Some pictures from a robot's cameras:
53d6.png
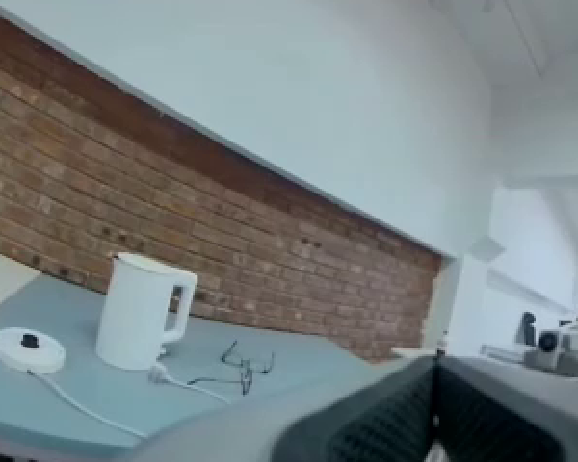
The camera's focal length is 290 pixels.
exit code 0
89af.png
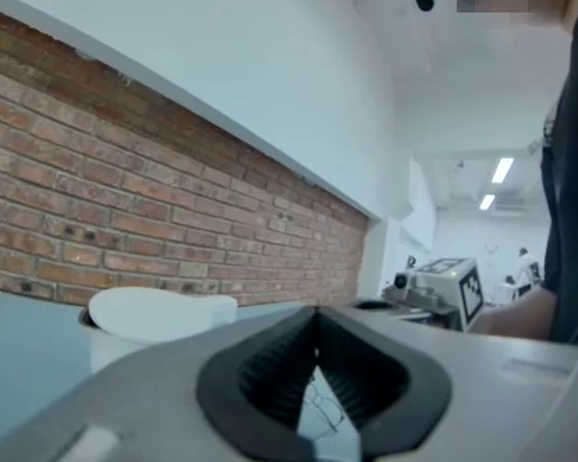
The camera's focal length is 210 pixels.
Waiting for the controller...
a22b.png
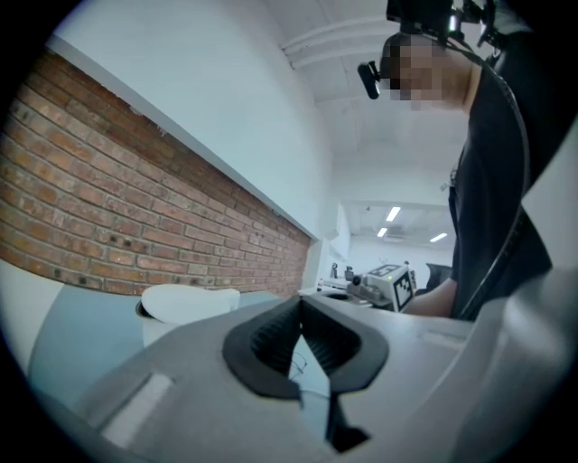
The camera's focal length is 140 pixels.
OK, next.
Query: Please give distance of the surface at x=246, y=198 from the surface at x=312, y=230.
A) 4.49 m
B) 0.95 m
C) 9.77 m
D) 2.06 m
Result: B
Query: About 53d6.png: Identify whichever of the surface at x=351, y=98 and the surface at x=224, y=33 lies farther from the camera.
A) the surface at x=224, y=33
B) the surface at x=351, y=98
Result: B
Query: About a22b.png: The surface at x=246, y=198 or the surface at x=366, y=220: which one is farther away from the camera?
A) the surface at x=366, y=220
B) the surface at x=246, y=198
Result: A
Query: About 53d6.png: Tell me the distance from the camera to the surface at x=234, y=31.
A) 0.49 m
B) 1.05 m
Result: B
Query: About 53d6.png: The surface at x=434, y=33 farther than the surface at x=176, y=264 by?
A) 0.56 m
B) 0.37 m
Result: B
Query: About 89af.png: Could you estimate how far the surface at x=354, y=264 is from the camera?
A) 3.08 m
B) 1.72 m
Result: B
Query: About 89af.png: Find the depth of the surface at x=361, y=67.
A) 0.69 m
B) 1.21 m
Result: B
